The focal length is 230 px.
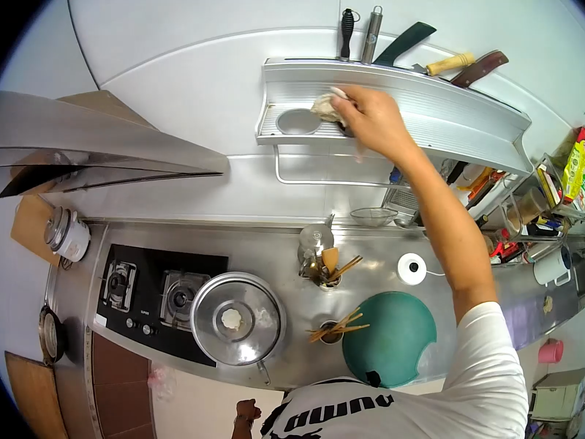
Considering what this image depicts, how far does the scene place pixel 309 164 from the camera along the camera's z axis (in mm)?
542

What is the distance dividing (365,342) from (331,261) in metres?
0.308

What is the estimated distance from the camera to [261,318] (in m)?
0.544

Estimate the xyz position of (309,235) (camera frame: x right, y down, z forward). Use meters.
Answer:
(0.049, 0.046, 0.656)

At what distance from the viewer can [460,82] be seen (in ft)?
0.867

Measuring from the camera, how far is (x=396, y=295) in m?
0.714

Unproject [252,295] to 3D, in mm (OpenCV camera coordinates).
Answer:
(-121, 223, 634)

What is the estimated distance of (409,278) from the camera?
28.96 inches

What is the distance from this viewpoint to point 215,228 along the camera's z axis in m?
0.801

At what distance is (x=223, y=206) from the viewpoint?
70.5cm

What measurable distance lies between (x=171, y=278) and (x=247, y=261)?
0.322 metres

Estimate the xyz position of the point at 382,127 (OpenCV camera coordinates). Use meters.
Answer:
(0.110, -0.117, 0.248)

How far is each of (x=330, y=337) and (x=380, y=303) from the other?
0.213 metres

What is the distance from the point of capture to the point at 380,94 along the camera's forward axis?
246 mm

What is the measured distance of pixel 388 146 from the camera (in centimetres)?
24.8

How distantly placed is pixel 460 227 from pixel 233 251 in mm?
754

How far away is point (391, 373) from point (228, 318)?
538 mm
